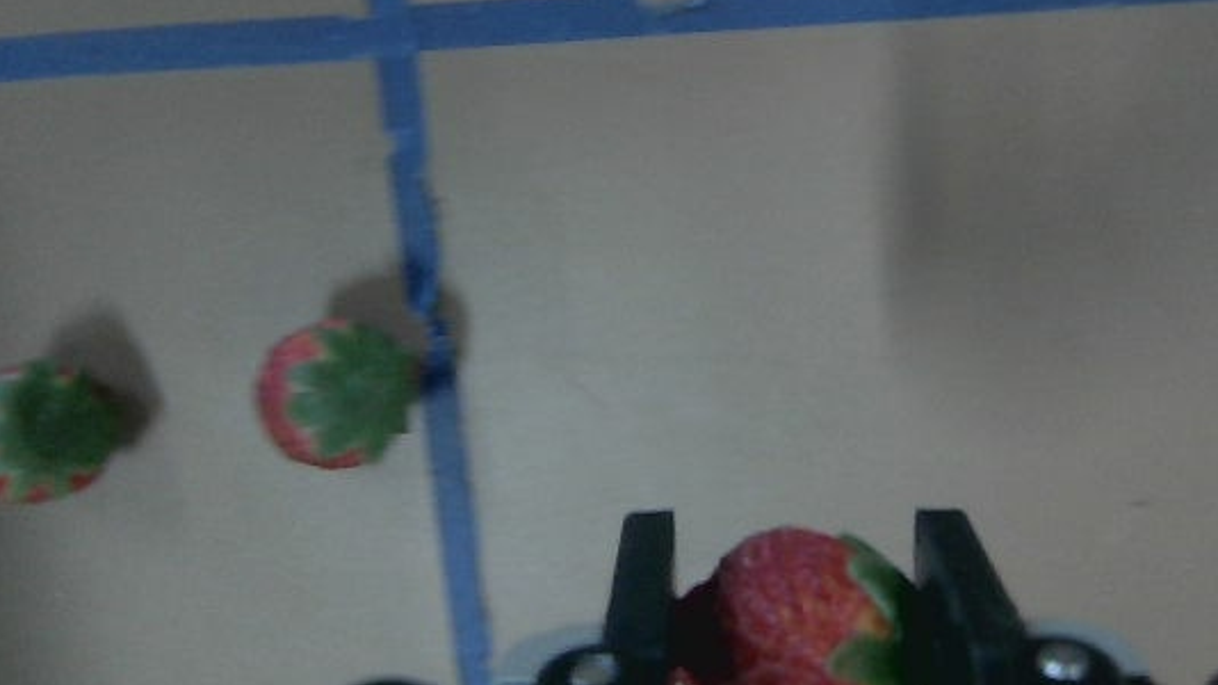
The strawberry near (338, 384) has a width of 3.0 cm.
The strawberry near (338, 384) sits 21.1 cm from the camera.
